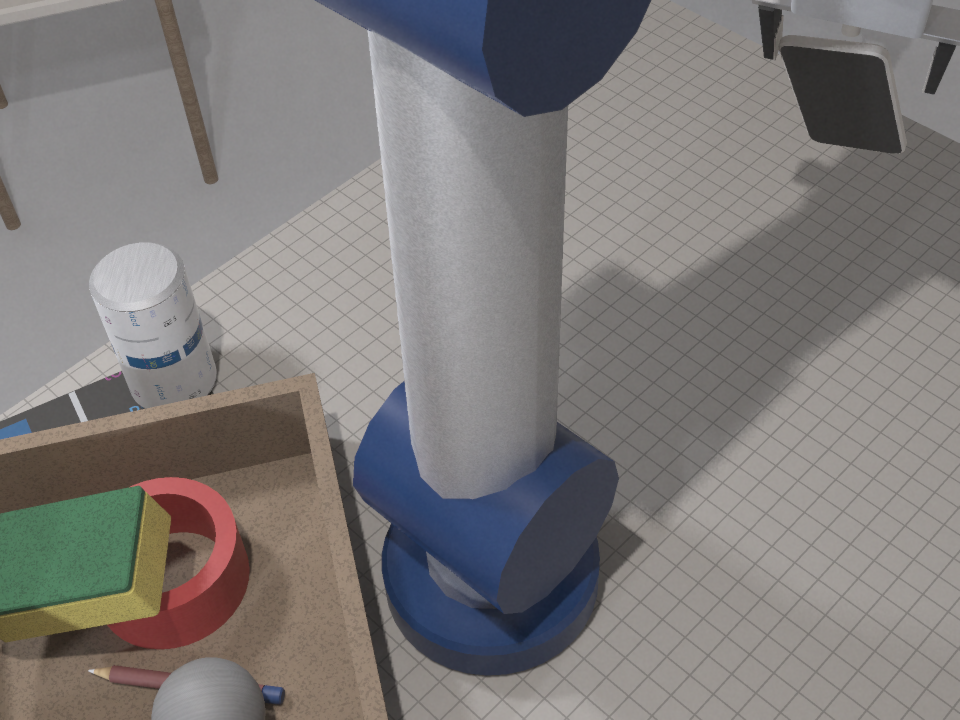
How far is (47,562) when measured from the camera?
770 millimetres

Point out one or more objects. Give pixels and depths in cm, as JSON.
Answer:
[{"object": "can", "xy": [153, 324], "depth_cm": 87.8}]

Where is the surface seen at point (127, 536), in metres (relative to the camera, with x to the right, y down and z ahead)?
(-0.211, 0.106, 0.763)

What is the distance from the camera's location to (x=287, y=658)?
820mm

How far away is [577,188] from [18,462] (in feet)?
1.68

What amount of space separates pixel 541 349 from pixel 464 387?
0.04 meters

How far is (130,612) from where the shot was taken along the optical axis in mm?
767

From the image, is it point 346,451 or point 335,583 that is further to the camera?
point 346,451

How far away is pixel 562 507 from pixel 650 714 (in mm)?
165

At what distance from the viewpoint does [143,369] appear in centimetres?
91.2

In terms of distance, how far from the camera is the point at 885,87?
2.843ft

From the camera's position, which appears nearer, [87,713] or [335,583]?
[87,713]

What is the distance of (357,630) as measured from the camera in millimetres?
750

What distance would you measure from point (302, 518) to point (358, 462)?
0.15m

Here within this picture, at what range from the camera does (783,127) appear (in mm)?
1138

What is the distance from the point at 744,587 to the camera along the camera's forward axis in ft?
2.77

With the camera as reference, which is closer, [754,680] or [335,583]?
[754,680]

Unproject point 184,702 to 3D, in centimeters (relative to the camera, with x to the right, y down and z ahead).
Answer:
(-17.0, 19.7, 73.3)
